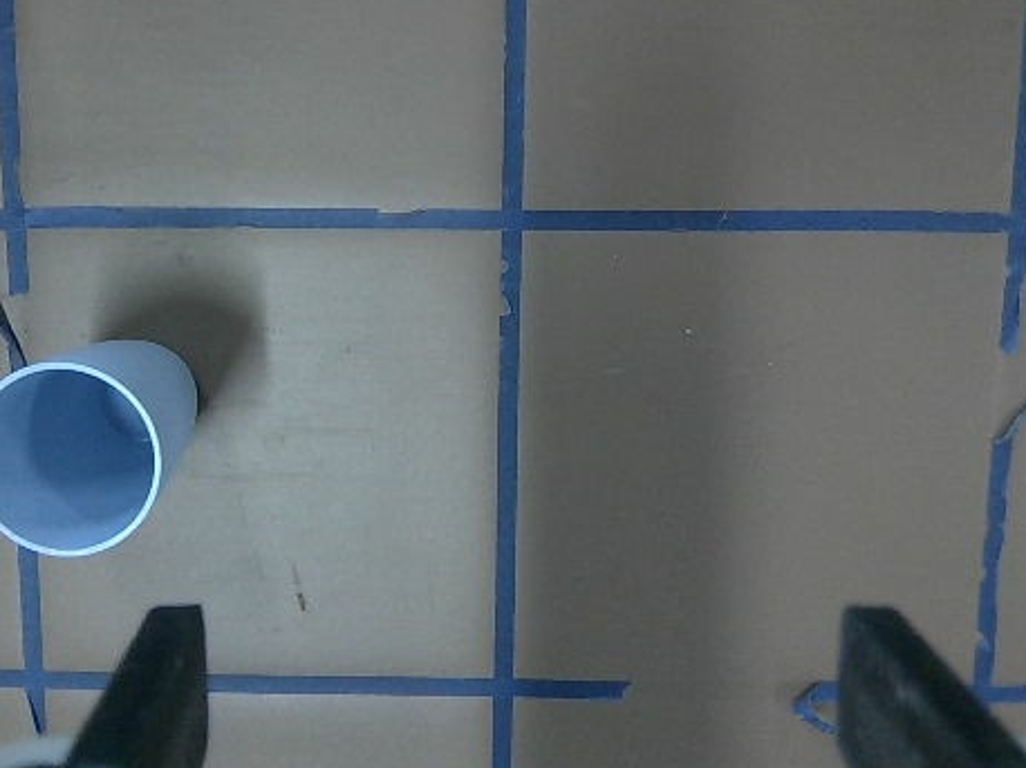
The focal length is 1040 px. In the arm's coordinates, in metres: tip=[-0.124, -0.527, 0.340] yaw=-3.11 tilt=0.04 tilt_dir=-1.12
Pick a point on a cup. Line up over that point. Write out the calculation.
Cup: at (77, 435)
Going straight down, the gripper lands at: (477, 322)
Offset right in the picture ≈ -0.192 m
Offset up in the picture ≈ -0.048 m
Picture right, in the arm's axes = (cos(yaw), sin(yaw)) = (cos(-3.11), sin(-3.11)) = (-1.000, -0.032)
Picture up, in the arm's axes = (-sin(yaw), cos(yaw)) = (0.032, -1.000)
Move = offset right × picture right + offset up × picture up = -0.192 × (-1.000, -0.032) + (-0.048) × (0.032, -1.000) = (0.190, 0.054) m
Target = tip + move = (-0.124, -0.527) + (0.190, 0.054) = (0.066, -0.473) m
Distance to move = √(0.190² + 0.054²) = 0.198 m
Already lined up (within 0.02 m)? 0.198 ≥ 0.02, so no
